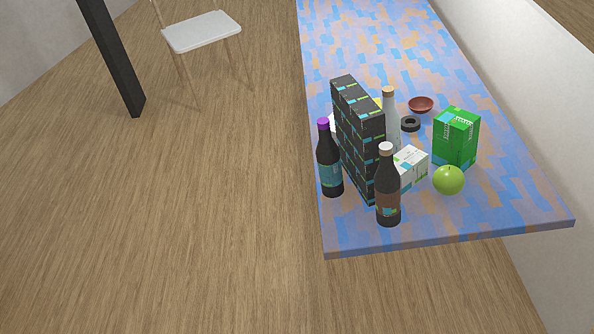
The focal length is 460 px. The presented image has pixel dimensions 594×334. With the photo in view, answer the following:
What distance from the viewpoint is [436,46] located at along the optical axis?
1730mm

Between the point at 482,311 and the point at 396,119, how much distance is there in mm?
953

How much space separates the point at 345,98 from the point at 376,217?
11.78 inches

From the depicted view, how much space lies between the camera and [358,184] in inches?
47.31

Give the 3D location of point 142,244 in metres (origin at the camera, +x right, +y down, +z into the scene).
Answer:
(-0.753, 0.376, 2.251)

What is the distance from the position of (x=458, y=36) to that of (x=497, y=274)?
1061 millimetres

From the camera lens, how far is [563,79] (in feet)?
4.173

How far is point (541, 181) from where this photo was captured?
1.150 meters

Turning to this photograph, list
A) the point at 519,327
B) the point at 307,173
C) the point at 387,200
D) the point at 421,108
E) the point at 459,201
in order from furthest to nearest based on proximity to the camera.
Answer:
1. the point at 307,173
2. the point at 519,327
3. the point at 421,108
4. the point at 459,201
5. the point at 387,200

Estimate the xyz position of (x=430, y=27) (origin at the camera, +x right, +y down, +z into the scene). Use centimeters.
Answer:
(53.3, -55.7, 184.7)

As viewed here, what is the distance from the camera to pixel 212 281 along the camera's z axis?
79.37 inches

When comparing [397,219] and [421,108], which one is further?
[421,108]

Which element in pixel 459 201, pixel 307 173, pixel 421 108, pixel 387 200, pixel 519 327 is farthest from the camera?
pixel 307 173

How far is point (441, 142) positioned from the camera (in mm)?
1190

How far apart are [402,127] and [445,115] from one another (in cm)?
22.6

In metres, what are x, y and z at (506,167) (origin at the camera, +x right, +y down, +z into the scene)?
(0.546, 0.003, 1.204)

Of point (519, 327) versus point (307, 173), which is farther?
point (307, 173)

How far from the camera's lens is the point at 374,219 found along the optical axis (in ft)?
3.752

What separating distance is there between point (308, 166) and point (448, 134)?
4.520 ft

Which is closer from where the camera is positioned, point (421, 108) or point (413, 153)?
point (413, 153)

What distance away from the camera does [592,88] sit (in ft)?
3.761

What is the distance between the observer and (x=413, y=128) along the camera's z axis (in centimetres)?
136.3

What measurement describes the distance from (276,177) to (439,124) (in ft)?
4.588
